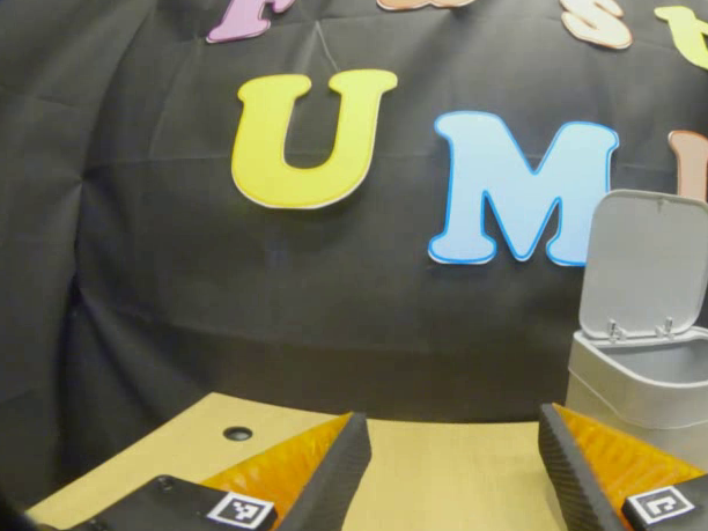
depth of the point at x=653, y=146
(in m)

about 0.581 metres

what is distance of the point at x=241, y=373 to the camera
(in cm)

about 75.8 centimetres

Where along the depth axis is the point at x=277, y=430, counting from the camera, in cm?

about 65.1 centimetres

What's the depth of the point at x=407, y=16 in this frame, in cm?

about 66.9 centimetres

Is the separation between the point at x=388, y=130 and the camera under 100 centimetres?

yes

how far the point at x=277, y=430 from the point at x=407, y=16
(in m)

about 1.039 metres

